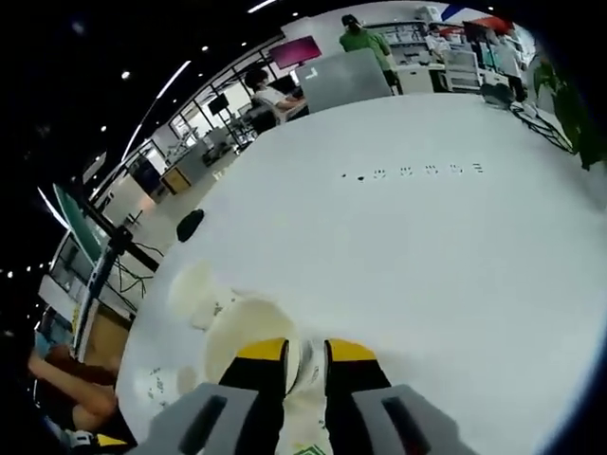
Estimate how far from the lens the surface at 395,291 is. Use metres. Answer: Depth: 0.170 metres.
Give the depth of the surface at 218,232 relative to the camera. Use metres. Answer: It's 0.381 metres away.
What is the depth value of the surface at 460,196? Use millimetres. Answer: That's 197 millimetres.
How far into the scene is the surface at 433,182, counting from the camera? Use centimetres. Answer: 23.0 centimetres or so.
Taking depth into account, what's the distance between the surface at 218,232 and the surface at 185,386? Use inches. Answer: ~11.8 inches
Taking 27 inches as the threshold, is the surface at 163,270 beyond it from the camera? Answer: No
